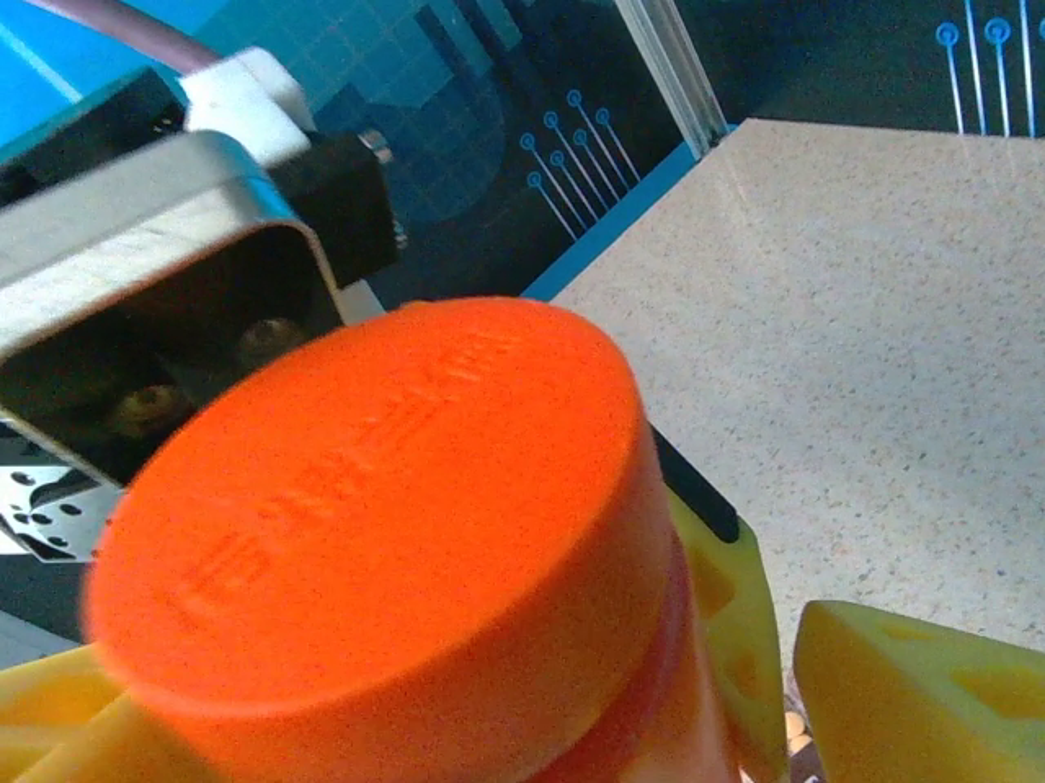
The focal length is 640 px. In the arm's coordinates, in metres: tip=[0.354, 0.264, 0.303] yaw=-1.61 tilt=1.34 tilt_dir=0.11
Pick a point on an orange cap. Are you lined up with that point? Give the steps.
Orange cap: pixel (386, 570)
Spot straight below the gripper: (534, 635)
Offset right in the image ≈ 0.017 m (measured in the arm's xy plane; from this camera angle, the point appears left of the landing spot)
Offset up in the image ≈ -0.021 m (measured in the arm's xy plane; from this camera angle, the point appears above the landing spot)
Image right, in the arm's axes = (cos(yaw), sin(yaw)) = (cos(-1.61), sin(-1.61)) = (-0.039, -0.999)
Image up, in the arm's axes = (-sin(yaw), cos(yaw)) = (0.999, -0.039)
Move = offset right × image right + offset up × image up = 0.017 × (-0.039, -0.999) + (-0.021) × (0.999, -0.039) = (-0.022, -0.016) m
New position = tip + move = (0.354, 0.264) + (-0.022, -0.016) = (0.332, 0.248) m
Distance to move = √((-0.022)² + (-0.016)²) = 0.027 m
Lined up (within 0.02 m)? 0.027 ≥ 0.02, so no
